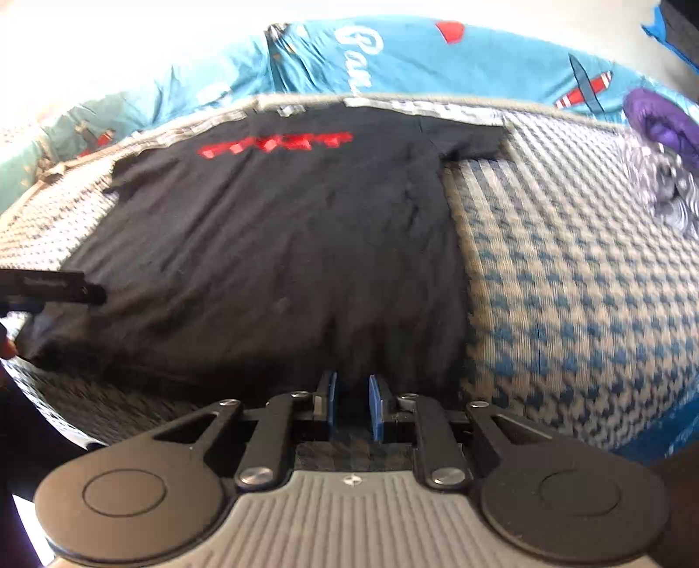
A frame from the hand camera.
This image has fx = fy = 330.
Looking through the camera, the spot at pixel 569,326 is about 18.4cm away.
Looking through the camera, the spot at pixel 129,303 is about 22.2cm away.
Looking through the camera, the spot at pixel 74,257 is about 28.3cm away.
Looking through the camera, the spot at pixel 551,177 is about 31.0cm away.
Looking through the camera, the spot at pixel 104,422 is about 22.3cm away.
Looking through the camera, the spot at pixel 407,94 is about 49.5cm away.
